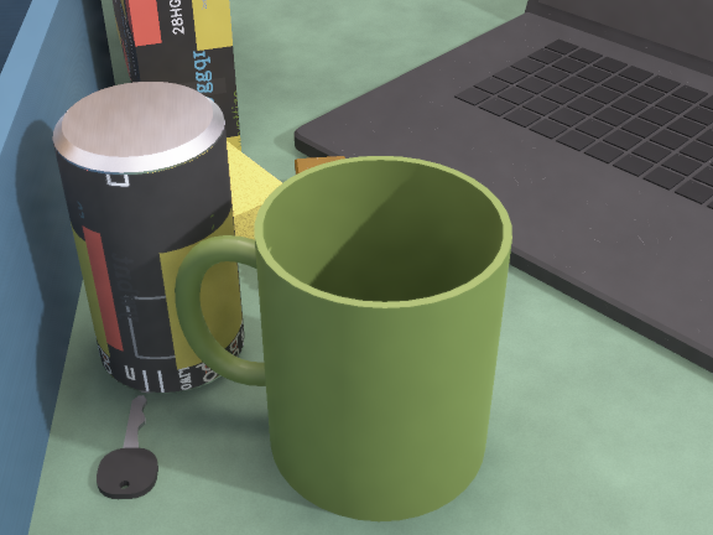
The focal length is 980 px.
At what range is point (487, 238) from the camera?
0.366m

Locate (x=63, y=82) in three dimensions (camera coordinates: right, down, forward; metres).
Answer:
(-0.141, -0.089, 0.470)

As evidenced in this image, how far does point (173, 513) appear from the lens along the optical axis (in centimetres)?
37.9

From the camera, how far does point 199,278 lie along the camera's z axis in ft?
1.220

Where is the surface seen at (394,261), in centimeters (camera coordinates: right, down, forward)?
(1.6, -0.2, 40.8)

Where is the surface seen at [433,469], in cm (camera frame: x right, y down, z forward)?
(2.9, 7.5, 36.5)

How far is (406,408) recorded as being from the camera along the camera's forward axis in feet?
1.111

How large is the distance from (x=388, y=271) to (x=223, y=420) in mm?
95

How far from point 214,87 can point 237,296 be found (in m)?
0.173

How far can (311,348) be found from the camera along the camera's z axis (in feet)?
1.082

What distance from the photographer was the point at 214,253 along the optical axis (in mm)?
361

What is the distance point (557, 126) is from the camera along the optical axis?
58.3 centimetres

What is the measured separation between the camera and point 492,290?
0.329m

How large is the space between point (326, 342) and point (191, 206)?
0.085 m

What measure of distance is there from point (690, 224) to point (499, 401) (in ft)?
0.519

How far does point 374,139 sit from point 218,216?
20.6 centimetres

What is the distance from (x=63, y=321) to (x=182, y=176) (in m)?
0.124

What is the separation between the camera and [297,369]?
0.341m
